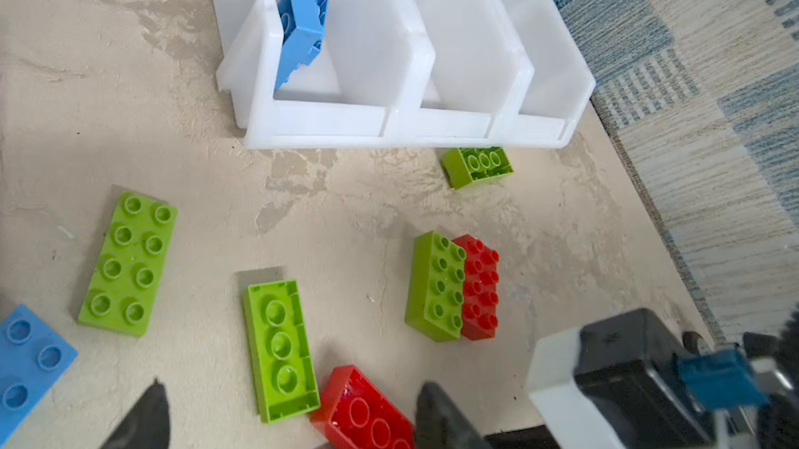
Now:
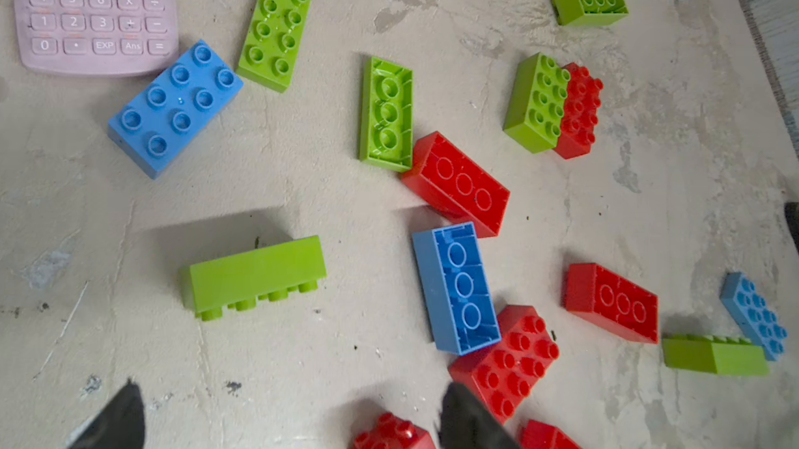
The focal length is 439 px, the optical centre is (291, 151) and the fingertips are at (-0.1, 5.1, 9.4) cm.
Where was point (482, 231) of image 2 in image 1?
out of view
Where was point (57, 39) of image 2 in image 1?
out of view
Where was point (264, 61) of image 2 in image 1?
[113, 309]
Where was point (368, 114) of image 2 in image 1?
[255, 350]
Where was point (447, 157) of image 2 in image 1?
[362, 397]
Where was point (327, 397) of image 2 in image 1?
out of view
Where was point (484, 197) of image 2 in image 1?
out of view
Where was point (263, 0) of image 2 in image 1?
[115, 228]
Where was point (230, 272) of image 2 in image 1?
out of view
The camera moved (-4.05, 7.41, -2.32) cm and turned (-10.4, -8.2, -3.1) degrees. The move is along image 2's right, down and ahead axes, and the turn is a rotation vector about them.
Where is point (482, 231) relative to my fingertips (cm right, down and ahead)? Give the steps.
In image 1: out of view, so can't triangulate
Estimated depth: about 27.0 cm
Right of the camera: about 11.8 cm
Down from the camera: about 4.6 cm
Offset = (right, down, depth) - fingertips = (11.8, 4.6, 27.0) - (-0.1, 5.1, 9.4) = (11.9, -0.5, 17.6) cm
Is that point where the fingertips would close? no
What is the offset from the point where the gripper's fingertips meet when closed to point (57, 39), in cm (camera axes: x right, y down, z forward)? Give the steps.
In image 1: out of view, so can't triangulate
Estimated depth: about 21.0 cm
Right of the camera: about -11.2 cm
Down from the camera: about -5.0 cm
Offset = (right, down, depth) - fingertips = (-11.2, -5.0, 21.0) - (-0.1, 5.1, 9.4) = (-11.1, -10.1, 11.6) cm
Is that point where the fingertips would close? no
